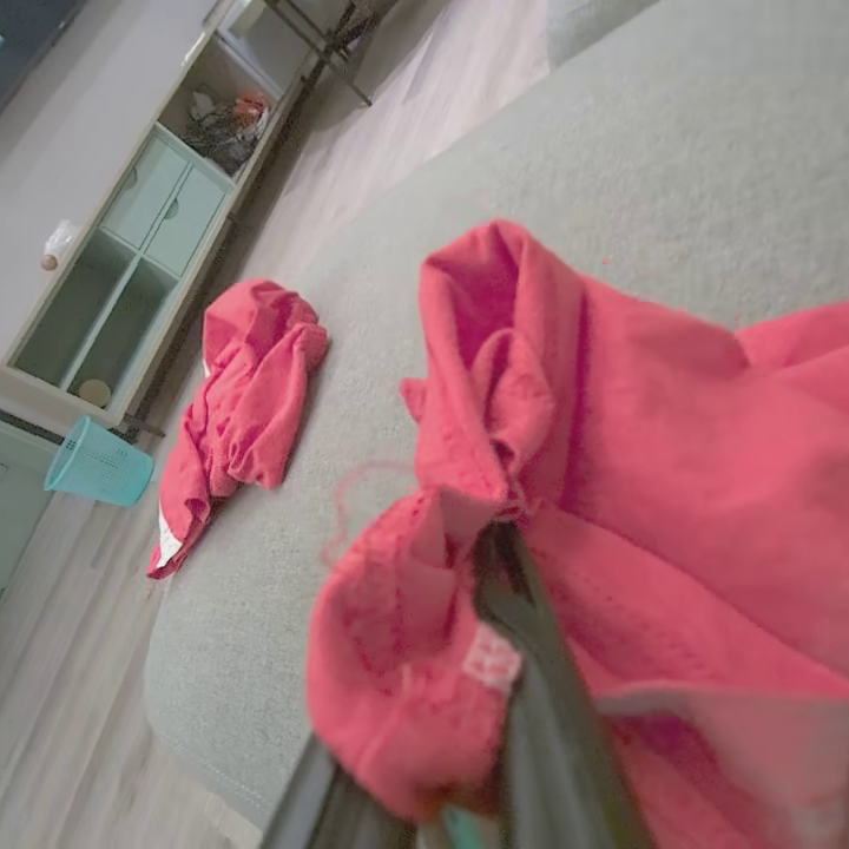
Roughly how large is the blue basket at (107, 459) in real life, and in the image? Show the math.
True size ≈ 20.6 cm
Opposite edges: (86, 495), (120, 439)
Size in pixels = √((120 − 86)² + (495 − 439)²) = 66 px
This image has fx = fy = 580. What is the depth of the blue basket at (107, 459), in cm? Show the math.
Distance = focal length × true size ÷ size in pixels = 580 × 20.6 ÷ 66 = 181.0 cm
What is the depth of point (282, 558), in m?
0.343
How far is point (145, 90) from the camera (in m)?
2.294
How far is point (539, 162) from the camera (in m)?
0.314
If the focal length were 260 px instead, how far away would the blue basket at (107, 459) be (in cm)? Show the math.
Distance = focal length × true size ÷ size in pixels = 260 × 20.6 ÷ 66 = 81.2 cm
